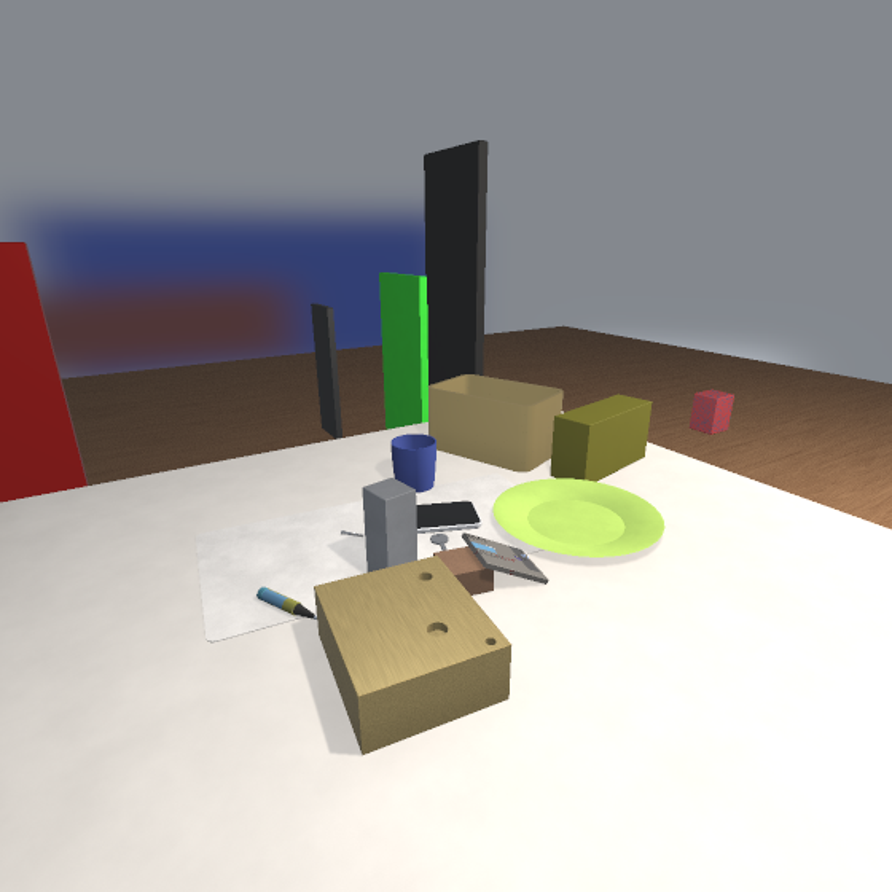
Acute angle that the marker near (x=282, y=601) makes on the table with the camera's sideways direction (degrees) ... 32
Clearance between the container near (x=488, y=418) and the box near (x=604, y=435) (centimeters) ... 3.7
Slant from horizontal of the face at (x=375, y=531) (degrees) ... 90
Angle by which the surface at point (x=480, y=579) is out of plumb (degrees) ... 1
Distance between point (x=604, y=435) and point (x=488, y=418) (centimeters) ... 20.1
